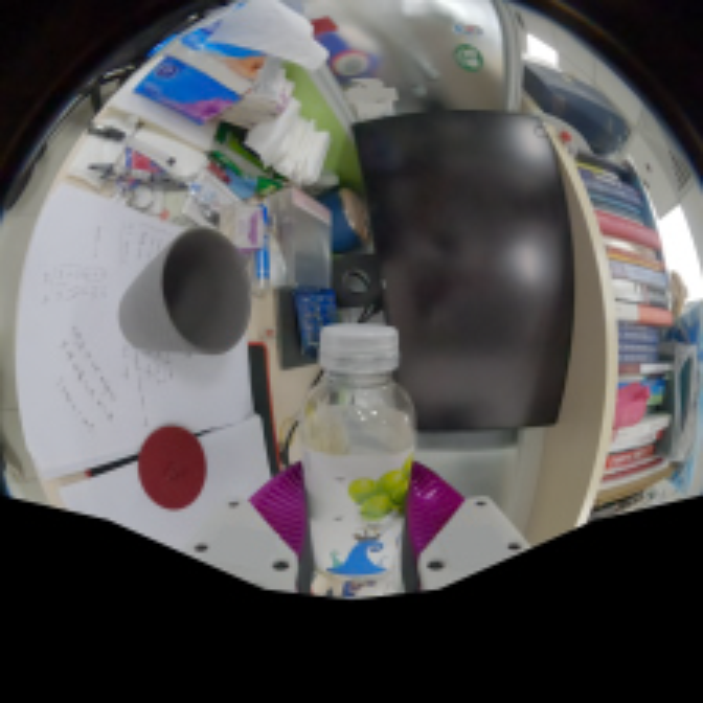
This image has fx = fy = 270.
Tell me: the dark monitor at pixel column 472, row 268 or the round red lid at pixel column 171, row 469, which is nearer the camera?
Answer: The round red lid.
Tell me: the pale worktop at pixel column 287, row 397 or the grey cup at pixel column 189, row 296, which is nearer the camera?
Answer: The grey cup.
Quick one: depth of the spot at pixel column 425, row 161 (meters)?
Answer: 0.328 m.
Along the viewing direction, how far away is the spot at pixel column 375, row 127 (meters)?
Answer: 0.324 m.
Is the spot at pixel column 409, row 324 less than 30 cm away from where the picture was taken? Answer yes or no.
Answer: No.
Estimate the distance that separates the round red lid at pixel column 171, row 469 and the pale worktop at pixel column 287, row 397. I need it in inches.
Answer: 9.5 in.
